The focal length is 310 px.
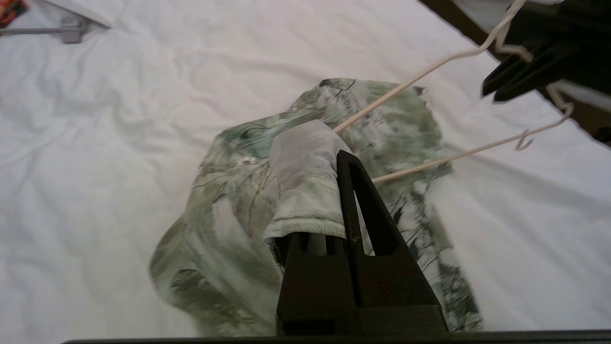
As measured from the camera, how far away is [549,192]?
0.403m

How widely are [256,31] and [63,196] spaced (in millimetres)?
376

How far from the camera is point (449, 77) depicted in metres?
0.487

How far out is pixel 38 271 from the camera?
351 mm

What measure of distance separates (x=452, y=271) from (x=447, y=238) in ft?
0.127

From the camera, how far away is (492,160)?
0.423m

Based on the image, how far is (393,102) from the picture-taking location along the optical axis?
450mm

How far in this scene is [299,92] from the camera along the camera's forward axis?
470 mm

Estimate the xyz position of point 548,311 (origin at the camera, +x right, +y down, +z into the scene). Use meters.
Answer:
(0.271, 0.156, 0.344)

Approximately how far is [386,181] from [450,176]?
9.3 centimetres

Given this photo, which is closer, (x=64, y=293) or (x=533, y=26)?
(x=533, y=26)

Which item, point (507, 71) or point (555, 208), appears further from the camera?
point (555, 208)

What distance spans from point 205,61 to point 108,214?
0.271 m

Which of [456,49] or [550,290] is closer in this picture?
[550,290]

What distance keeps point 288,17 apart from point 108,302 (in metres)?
0.494

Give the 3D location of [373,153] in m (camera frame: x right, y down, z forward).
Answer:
(0.090, -0.025, 0.417)

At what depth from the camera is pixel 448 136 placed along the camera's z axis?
17.33 inches

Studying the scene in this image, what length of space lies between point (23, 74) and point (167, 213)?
361mm

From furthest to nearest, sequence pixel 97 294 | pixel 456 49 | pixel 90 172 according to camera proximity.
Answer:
1. pixel 456 49
2. pixel 90 172
3. pixel 97 294

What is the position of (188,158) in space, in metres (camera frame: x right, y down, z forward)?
(-0.158, -0.018, 0.423)

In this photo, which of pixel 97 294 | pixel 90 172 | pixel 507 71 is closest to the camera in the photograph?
pixel 507 71

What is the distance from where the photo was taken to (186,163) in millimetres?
419

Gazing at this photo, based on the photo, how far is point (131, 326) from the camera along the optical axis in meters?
0.321
